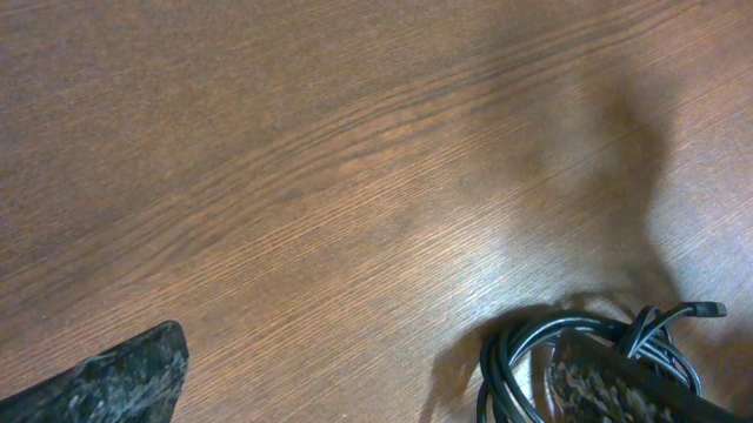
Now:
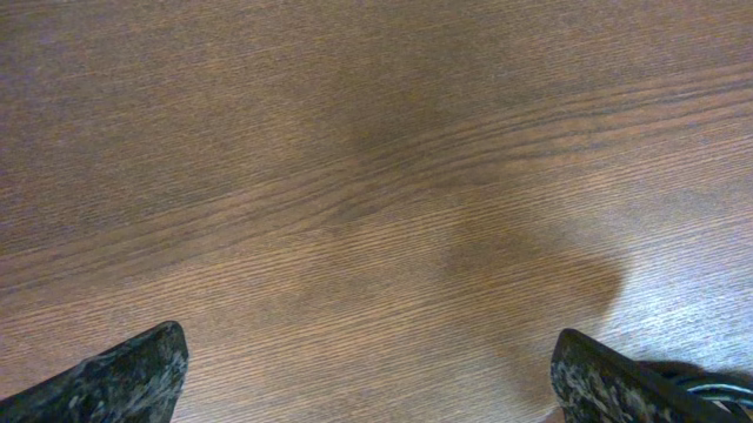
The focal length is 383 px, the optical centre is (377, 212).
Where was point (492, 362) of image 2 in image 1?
[366, 357]
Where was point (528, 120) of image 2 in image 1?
[354, 120]
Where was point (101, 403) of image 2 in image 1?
on the gripper
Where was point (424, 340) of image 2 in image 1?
[295, 355]
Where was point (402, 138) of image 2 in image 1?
[231, 160]
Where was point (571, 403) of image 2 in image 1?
on the gripper
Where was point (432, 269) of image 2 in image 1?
[288, 284]
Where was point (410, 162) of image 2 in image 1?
[243, 184]
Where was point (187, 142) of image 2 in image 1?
out of view
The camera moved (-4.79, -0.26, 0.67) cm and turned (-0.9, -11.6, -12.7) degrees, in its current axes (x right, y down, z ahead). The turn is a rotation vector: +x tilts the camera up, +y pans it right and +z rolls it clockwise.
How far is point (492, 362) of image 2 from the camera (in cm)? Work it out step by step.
Match in image 1: (366, 357)
Lens distortion: small
Corrected for the turn = (366, 357) rotated by (0.9, 11.6, 12.7) degrees = (412, 354)
Shift in x = 412 - 492 = -80 px
Pixels from centre = 412 - 377 = 35 px
Depth = (focal length × move right - pixels from centre × move ahead) / shift = (383 × (-4.79) - 35 × 0.67) / (-80) = (-1834.57 - 23.45) / (-80) = -1858.02 / (-80) = 23.2 cm
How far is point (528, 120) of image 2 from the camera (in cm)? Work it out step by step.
Match in image 1: (354, 120)
Lens distortion: small
Corrected for the turn = (354, 120) rotated by (0.9, 11.6, 12.7) degrees = (453, 118)
Shift in x = 453 - 528 = -75 px
Pixels from centre = 453 - 377 = 76 px
Depth = (focal length × move right - pixels from centre × move ahead) / shift = (383 × (-4.79) - 76 × 0.67) / (-75) = (-1834.57 - 50.92) / (-75) = -1885.49 / (-75) = 25.1 cm
